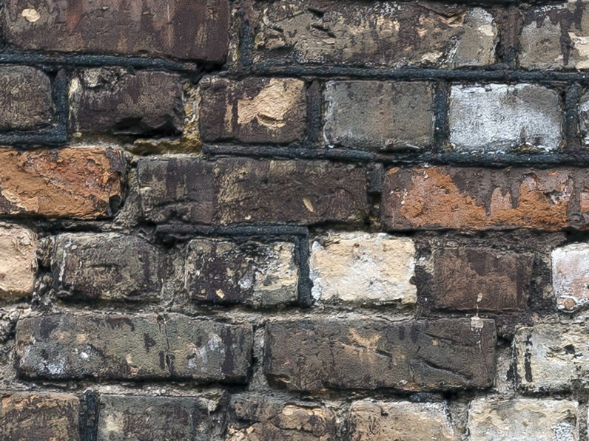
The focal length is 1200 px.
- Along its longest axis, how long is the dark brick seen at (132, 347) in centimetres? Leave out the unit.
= 23.0
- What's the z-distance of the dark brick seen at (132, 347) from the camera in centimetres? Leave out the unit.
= 117.8
